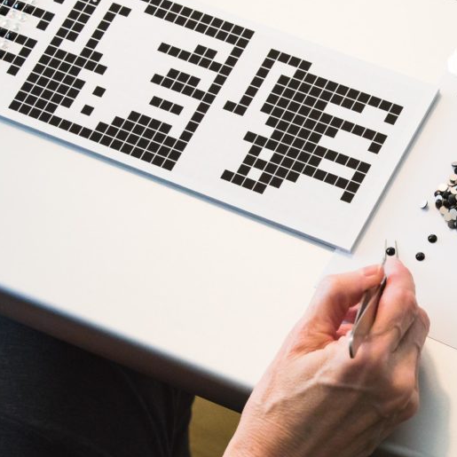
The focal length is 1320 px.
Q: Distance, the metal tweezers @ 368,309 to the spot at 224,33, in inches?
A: Roughly 10.1 in in a straight line.
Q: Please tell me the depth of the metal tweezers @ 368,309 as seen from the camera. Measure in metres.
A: Somewhere near 0.775 m.
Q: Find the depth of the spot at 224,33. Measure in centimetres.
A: It's 92.6 cm away.
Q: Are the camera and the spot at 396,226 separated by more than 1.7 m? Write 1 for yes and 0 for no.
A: 0
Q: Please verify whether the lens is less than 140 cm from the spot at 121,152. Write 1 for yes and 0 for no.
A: 1
